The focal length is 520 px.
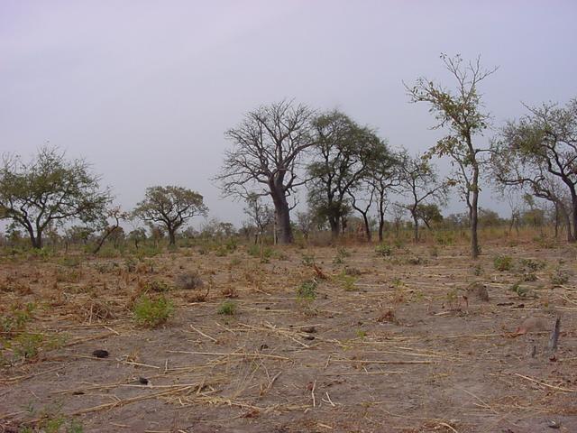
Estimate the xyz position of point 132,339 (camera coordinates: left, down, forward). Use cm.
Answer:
(151, 119, 504)

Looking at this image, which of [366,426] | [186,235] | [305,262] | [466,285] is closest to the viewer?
[366,426]

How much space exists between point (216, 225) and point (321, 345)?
45.2 metres

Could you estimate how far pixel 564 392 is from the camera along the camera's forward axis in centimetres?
322

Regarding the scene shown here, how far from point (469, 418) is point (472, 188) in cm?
1058

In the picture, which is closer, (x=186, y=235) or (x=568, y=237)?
(x=568, y=237)

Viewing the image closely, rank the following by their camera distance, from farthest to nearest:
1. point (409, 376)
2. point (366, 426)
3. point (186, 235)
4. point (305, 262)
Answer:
1. point (186, 235)
2. point (305, 262)
3. point (409, 376)
4. point (366, 426)

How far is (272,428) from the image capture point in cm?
287

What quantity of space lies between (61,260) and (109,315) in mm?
10604

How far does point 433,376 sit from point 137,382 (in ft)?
6.95

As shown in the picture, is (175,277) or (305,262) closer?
(175,277)

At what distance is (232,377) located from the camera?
150 inches

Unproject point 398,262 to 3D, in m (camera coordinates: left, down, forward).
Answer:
(-2.61, 1.07, 12.25)

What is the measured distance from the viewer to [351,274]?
960cm

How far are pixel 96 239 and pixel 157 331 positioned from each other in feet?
101

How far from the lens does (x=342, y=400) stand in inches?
128

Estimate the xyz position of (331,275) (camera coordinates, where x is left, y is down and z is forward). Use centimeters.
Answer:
(-80, 110, 966)

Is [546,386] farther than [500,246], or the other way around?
[500,246]

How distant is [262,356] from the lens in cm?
429

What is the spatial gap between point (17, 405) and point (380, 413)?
90.1 inches

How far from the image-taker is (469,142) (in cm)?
1287

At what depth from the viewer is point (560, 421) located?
9.26 ft

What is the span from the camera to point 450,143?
42.3 feet
